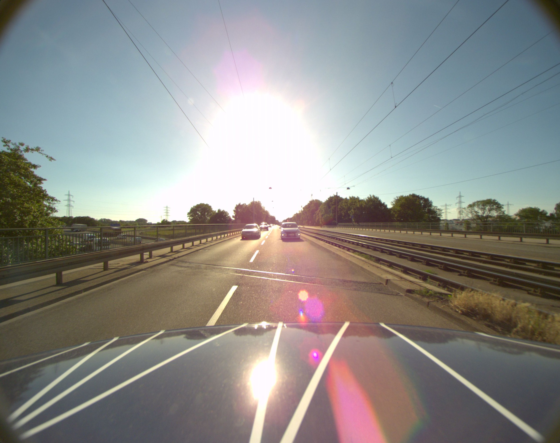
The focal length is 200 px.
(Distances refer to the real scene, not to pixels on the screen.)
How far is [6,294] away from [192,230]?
53.8 ft

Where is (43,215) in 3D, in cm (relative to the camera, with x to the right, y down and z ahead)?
(-1233, -44, 1019)

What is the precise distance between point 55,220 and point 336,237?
797 inches

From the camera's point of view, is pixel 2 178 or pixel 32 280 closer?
pixel 32 280

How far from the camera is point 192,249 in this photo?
40.0 feet

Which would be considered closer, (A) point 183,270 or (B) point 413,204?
(A) point 183,270

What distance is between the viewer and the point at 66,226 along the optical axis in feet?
40.7

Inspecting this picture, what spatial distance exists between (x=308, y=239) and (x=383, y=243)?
5.40 meters

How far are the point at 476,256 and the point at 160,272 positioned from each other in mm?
12238

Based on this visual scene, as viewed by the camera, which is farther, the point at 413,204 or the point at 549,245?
the point at 413,204

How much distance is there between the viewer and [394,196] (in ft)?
242

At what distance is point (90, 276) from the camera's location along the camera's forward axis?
20.4ft

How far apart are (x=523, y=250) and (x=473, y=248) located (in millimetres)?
1876

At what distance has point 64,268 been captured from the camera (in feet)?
15.5

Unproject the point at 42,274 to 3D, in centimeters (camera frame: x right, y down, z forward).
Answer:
(-523, 111, 431)

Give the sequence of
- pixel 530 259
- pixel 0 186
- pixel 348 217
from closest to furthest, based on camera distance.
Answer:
pixel 530 259 < pixel 0 186 < pixel 348 217

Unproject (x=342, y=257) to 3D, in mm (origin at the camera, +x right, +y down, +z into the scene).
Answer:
(2411, 1330, 7760)

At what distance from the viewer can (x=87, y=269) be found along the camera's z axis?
5348 millimetres

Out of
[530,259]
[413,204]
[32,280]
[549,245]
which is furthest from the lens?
[413,204]

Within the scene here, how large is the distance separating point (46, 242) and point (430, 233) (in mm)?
34167

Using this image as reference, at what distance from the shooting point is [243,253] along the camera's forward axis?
419 inches

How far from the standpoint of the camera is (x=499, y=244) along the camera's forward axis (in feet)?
44.1

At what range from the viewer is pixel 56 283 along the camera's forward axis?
4912mm
